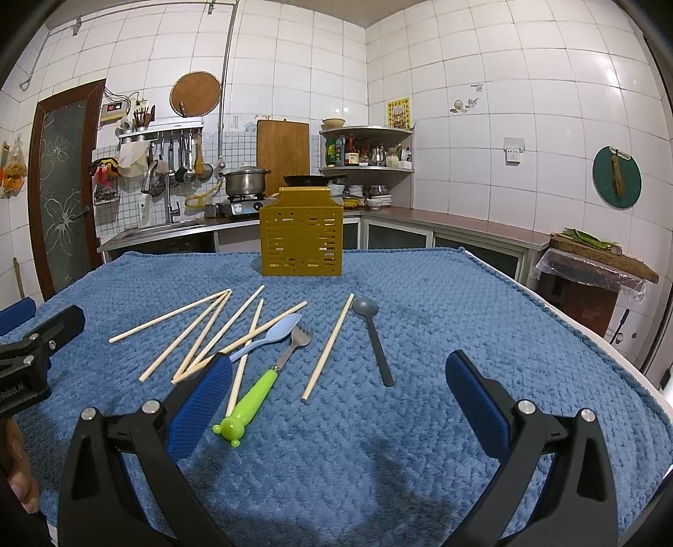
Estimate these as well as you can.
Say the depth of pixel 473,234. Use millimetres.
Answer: In this image, the depth of pixel 473,234 is roughly 1019 millimetres.
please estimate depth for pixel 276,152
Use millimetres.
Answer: In this image, the depth of pixel 276,152 is roughly 1714 millimetres.
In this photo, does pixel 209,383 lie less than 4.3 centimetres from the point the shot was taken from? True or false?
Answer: false
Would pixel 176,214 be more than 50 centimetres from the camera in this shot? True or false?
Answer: true
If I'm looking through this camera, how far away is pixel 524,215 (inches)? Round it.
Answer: From the viewpoint of this photo, pixel 524,215 is 49 inches away.
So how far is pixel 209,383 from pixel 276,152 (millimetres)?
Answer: Taking depth into account, pixel 209,383 and pixel 276,152 are 1932 millimetres apart.
